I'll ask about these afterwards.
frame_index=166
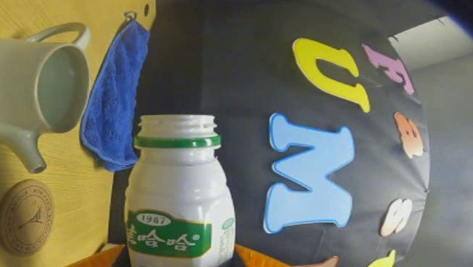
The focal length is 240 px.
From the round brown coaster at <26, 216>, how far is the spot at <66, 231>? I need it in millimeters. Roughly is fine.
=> 110 millimetres.
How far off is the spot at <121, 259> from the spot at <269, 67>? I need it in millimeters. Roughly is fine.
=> 718 millimetres.
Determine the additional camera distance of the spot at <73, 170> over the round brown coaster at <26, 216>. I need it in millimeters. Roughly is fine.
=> 122 millimetres.
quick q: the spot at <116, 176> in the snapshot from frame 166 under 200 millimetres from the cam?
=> No.
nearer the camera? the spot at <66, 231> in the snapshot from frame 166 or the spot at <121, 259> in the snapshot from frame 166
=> The spot at <121, 259> in the snapshot from frame 166.
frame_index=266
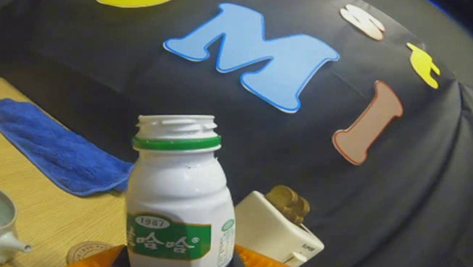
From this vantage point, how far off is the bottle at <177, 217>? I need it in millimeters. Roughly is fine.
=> 91 millimetres.
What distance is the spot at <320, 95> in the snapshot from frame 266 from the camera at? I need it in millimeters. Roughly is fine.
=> 556 millimetres.
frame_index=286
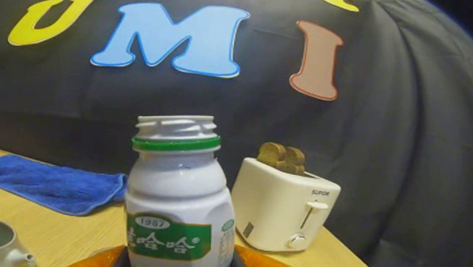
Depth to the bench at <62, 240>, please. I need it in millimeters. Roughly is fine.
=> 194 millimetres.
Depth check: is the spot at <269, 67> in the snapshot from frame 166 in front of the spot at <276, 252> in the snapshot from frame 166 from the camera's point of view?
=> No.
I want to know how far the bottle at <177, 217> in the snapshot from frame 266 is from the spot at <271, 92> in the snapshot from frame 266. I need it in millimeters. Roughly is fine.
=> 490 millimetres.
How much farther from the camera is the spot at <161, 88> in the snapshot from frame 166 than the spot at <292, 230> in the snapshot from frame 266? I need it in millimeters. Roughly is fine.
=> 311 millimetres.
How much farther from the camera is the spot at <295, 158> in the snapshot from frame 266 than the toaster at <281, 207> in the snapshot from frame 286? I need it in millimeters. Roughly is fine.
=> 224 millimetres.
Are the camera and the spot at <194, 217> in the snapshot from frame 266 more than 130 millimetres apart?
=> No.
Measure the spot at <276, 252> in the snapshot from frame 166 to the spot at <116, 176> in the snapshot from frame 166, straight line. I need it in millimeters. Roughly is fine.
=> 426 millimetres.
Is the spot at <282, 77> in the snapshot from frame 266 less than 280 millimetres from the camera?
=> No.
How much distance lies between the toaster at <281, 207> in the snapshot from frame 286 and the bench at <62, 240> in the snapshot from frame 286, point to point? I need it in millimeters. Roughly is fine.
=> 293 millimetres.
